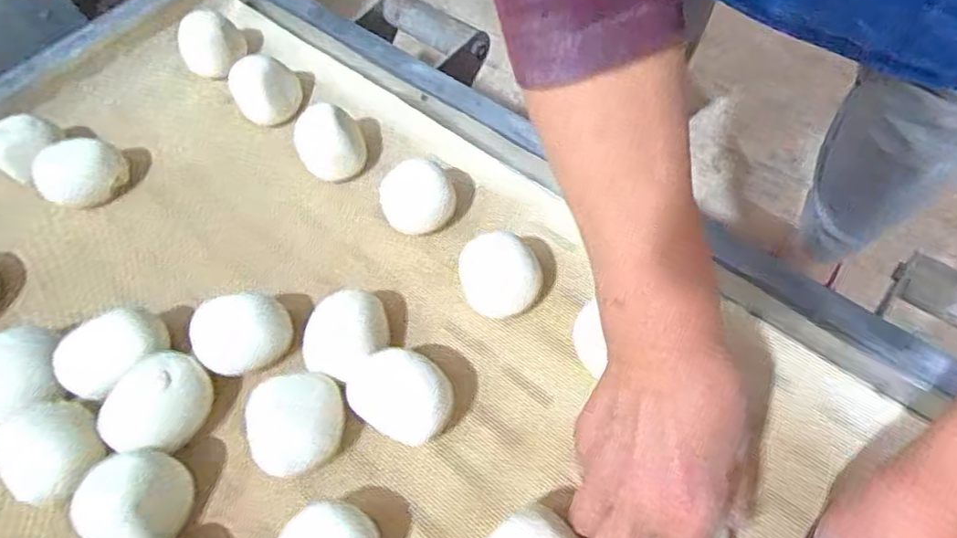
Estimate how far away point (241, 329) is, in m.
0.371
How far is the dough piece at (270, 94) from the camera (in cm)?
50.6
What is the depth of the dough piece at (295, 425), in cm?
36.0
